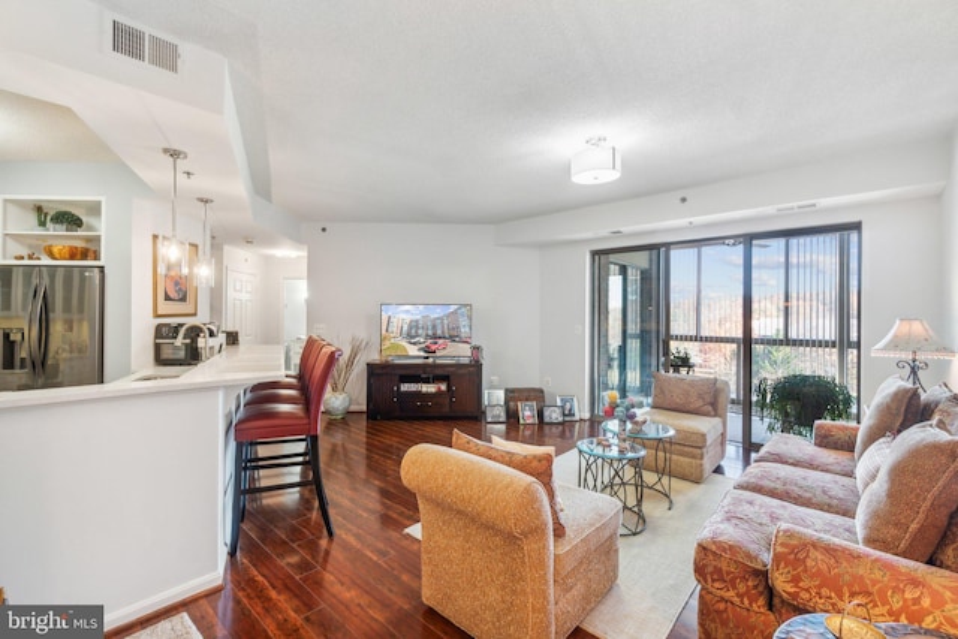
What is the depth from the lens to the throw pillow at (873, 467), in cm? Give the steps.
Edge pixels: (888, 434), (859, 494)
Physical size across the view ≈ 33.7 cm
Apparent size = √((888 − 859)² + (494 − 434)²) = 67 px
Focal length ≈ 420 px
Depth = focal length × physical size ÷ apparent size = 420 × 33.7 ÷ 67 = 211.3 cm
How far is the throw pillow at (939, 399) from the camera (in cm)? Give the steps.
Edge pixels: (920, 413), (957, 393)
Physical size across the view ≈ 23.1 cm
Apparent size = √((957 − 920)² + (413 − 393)²) = 42 px
Depth = focal length × physical size ÷ apparent size = 420 × 23.1 ÷ 42 = 231.0 cm
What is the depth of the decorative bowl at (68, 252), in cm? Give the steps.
Edge pixels: (43, 251), (88, 252)
Physical size across the view ≈ 37.1 cm
Apparent size = √((88 − 43)² + (252 − 251)²) = 45 px
Depth = focal length × physical size ÷ apparent size = 420 × 37.1 ÷ 45 = 346.3 cm
